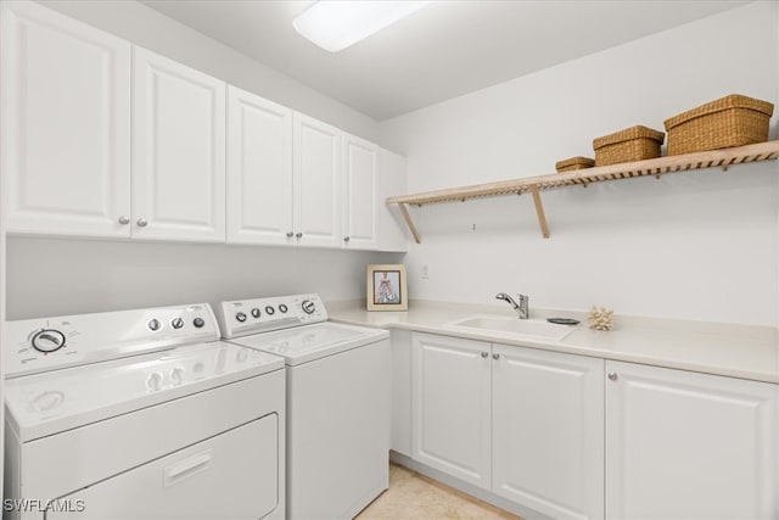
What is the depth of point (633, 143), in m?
1.769
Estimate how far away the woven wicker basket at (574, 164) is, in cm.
196.1
